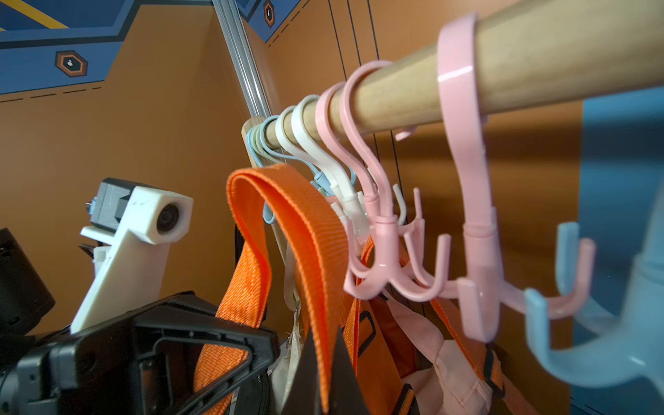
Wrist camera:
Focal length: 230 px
Of the spot at 113,122 and the spot at 461,37, which is a longer way from the camera?
=> The spot at 113,122
From where the camera stands, is the spot at 159,182 or the spot at 358,39 closer?
=> The spot at 358,39
Estimate the true distance between the spot at 358,39 and the spot at 461,37. Measure in cm.
=> 32.9 centimeters
